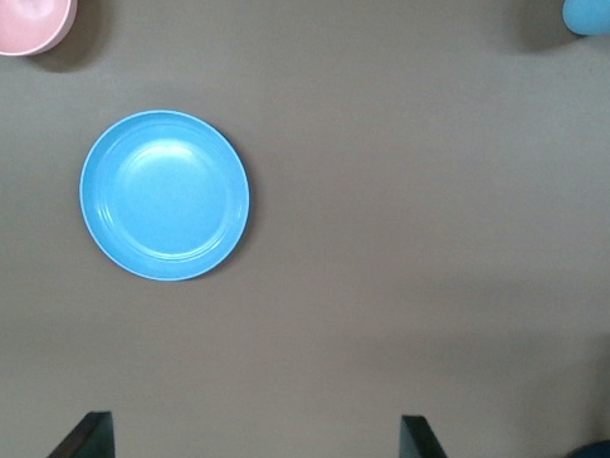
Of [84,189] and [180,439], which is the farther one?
[180,439]

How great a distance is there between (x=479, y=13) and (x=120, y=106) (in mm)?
426

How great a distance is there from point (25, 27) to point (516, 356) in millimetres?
707

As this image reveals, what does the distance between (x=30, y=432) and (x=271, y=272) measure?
39.6 cm

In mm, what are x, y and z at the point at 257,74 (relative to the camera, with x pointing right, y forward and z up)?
(-55, 568, 177)

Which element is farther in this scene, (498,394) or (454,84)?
(498,394)

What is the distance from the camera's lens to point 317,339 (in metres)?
0.613

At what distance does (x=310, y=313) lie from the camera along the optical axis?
1.995 ft

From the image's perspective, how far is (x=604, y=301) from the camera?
607mm

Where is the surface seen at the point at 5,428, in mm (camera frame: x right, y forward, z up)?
(-404, 631, -269)

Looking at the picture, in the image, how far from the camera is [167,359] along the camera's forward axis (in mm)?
617

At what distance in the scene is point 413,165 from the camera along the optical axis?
583 millimetres

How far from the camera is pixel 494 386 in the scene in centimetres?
62.3

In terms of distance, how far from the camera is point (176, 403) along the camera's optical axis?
626 millimetres

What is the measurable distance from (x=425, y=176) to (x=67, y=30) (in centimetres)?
43.5

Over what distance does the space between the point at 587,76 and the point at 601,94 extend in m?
0.028

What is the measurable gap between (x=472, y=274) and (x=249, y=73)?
1.181ft

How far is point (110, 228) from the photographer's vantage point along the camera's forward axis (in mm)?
582

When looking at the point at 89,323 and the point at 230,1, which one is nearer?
the point at 230,1

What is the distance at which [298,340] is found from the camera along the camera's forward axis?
613mm

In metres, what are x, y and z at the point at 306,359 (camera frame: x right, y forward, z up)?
(0.001, 0.617, -0.167)
